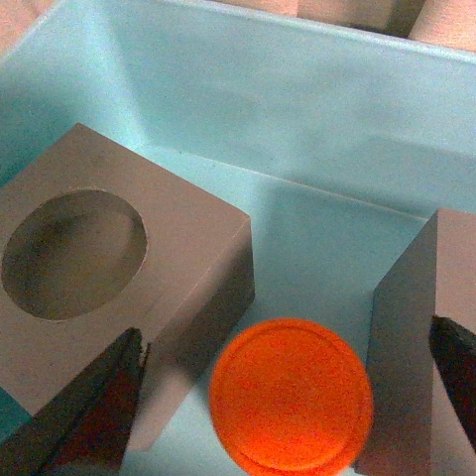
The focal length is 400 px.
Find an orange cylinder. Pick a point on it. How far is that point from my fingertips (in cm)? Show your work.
Where the fingertips would meet: at (268, 331), depth ≈ 10.0 cm
Orange cylinder: at (291, 395), depth ≈ 11.8 cm
Forward = object depth − fingertip depth = 11.8 − 10.0 = 1.8 cm
Right of the fingertips ≈ 0.8 cm
Down from the fingertips ≈ 2.3 cm
Distance = √(forward² + right² + down²) = √(1.8² + 0.8² + 2.3²) = 3.0 cm
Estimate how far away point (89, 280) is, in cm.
14.1
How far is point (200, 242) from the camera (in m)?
0.14
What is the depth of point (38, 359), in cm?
12.1
